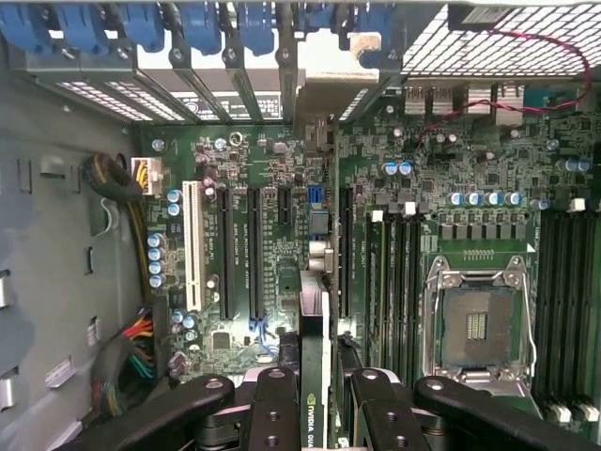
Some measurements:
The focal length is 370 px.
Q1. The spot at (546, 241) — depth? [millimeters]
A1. 258 mm

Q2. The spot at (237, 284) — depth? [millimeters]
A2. 258 mm

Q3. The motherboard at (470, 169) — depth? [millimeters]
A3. 255 mm

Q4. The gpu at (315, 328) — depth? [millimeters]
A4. 129 mm

